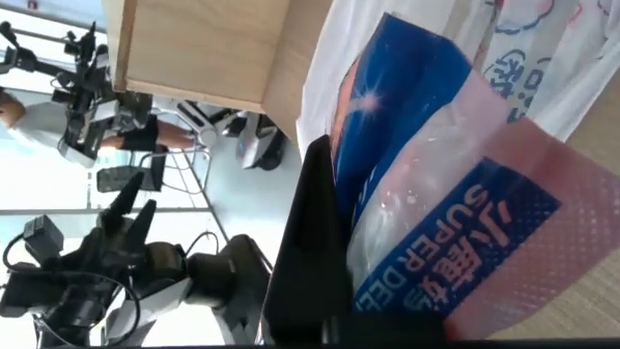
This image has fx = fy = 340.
1. which one closer to camera, pixel 88,249 or pixel 354,29?
pixel 354,29
2. Relative to the camera, is pixel 168,76 farther off than pixel 343,33? Answer yes or no.
yes
3. Based on this photo, what's the distance between pixel 584,39 and pixel 168,76? In m, please.
roughly 0.55 meters
4. Say whether pixel 584,39 is located less than 0.5 meters from the camera that shot this. Answer yes or no.
yes
5. Judge whether pixel 540,113 lies more than 0.2 meters away from the camera. Answer yes or no.
yes
6. Please tell me the depth of pixel 558,306 as seen from the camera. In m, please.
roughly 0.25 meters
